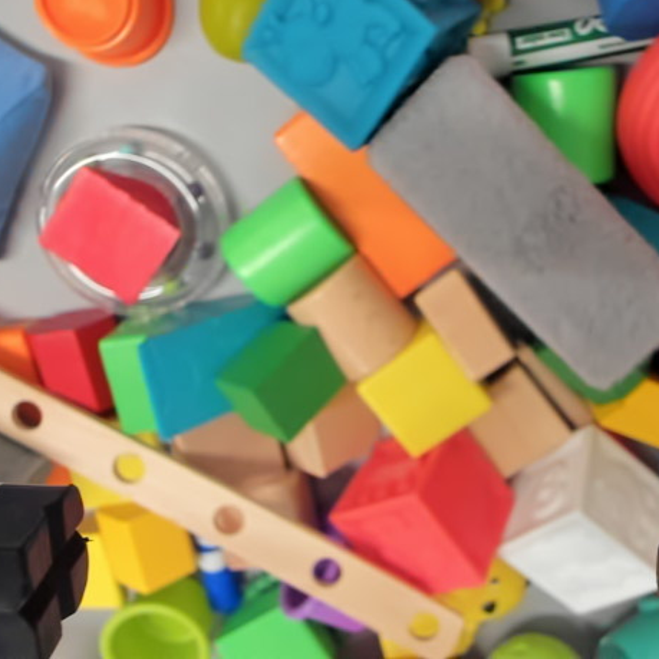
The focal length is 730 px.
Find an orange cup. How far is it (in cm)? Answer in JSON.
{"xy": [109, 13], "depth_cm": 28.4}
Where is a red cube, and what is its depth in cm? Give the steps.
Pixel: (65, 339)
Edge pixels: (68, 399), (72, 312)
Apparent span = √((72 − 68)² + (399 − 312)²) = 87 px
Physical span ≈ 4.1 cm
Distance = focal length × physical span / apparent span = 730 × 4.1 / 87 = 34.4 cm
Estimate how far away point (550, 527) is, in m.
0.318
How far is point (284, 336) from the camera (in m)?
0.319
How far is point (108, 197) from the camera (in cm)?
29.8
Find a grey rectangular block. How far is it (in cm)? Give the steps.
Pixel: (460, 150)
Edge pixels: (410, 99), (650, 354)
Apparent span = √((650 − 410)² + (354 − 99)²) = 350 px
Physical span ≈ 12.8 cm
Distance = focal length × physical span / apparent span = 730 × 12.8 / 350 = 26.7 cm
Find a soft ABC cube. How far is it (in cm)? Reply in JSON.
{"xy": [425, 516], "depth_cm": 30.8}
